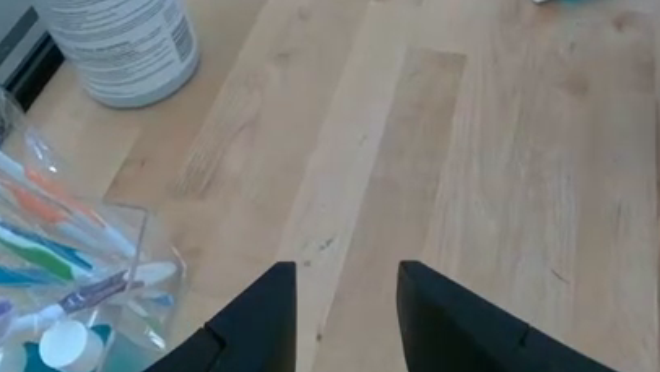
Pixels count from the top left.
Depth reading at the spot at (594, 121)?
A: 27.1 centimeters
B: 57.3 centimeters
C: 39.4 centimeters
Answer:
C
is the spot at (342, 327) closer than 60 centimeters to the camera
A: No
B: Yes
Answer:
B
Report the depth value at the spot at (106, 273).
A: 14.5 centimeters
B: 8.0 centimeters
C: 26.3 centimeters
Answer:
C
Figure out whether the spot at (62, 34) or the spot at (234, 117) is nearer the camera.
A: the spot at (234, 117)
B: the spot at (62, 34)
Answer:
B
